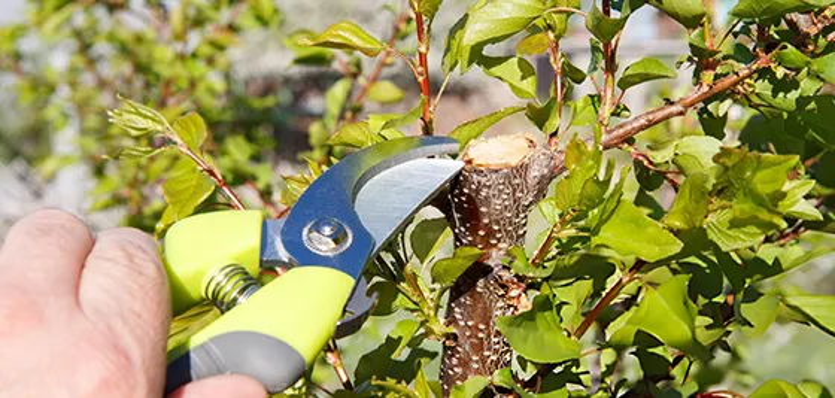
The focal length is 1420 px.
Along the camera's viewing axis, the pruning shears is 0.57 m out.
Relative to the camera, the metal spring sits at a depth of 0.55 m.
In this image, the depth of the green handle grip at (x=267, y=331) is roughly 0.52 m.
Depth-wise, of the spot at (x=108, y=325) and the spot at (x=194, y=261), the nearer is the spot at (x=108, y=325).
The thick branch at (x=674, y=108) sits 0.61 m from the camera.
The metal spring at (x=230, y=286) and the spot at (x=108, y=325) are 0.09 m apart.
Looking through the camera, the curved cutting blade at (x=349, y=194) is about 0.60 m away.
